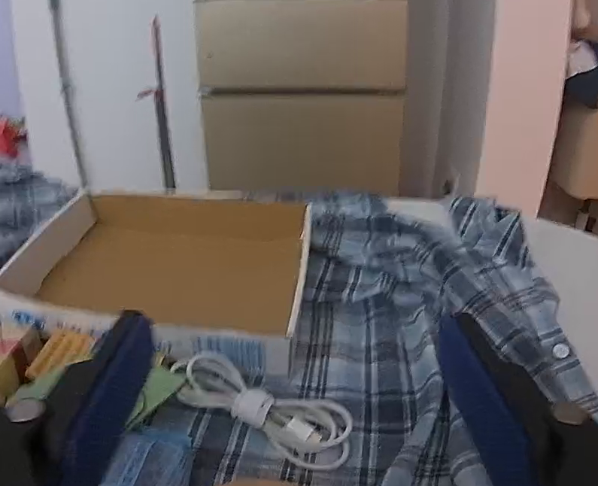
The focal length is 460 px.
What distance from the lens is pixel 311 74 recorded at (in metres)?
1.07

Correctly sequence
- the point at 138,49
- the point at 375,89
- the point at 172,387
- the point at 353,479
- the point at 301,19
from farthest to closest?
the point at 138,49, the point at 375,89, the point at 301,19, the point at 172,387, the point at 353,479

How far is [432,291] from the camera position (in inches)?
14.21

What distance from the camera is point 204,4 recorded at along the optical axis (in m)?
0.99

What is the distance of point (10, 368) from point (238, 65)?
97.5 cm

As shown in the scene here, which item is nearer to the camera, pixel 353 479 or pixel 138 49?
pixel 353 479

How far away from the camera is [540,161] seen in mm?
1245

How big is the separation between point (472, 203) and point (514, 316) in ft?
0.74

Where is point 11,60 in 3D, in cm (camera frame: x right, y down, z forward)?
(-225.0, -136.5, 289.0)

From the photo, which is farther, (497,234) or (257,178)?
(257,178)

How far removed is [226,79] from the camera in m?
1.09

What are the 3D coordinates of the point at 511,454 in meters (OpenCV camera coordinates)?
(0.038, 0.039, 0.072)

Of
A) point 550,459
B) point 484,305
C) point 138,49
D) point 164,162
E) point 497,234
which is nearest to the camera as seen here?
point 550,459

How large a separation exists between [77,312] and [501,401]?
0.946ft

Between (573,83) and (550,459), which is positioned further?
(573,83)

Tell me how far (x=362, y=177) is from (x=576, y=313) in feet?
2.91

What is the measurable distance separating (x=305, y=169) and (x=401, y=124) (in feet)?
0.91

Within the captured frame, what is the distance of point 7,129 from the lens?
8.543 ft

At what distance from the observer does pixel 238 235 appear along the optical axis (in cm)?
45.4

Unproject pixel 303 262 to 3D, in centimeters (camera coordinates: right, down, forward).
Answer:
(0.3, 1.5, 35.2)

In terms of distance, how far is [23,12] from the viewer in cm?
143.6

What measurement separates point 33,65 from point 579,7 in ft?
6.46

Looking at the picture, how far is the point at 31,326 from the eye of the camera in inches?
11.78
